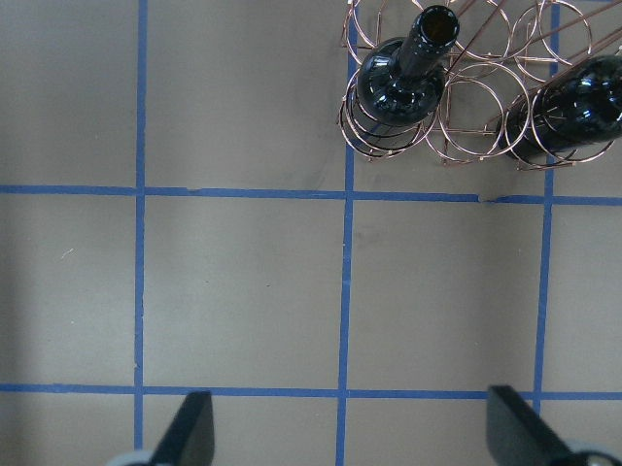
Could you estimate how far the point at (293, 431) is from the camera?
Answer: 21.6 in
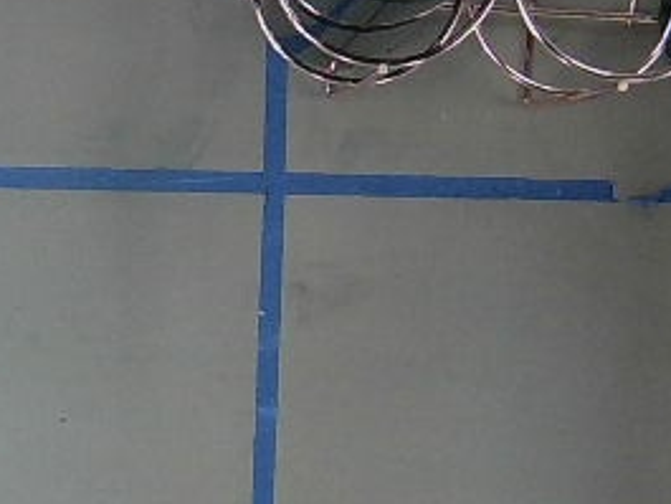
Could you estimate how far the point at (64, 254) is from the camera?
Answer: 20.4 in
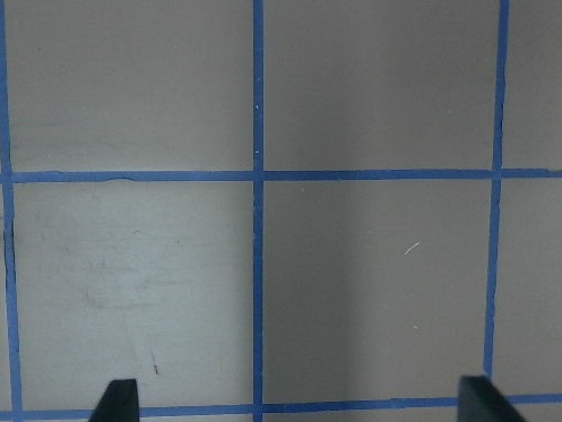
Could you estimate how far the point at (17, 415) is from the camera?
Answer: 20.4 in
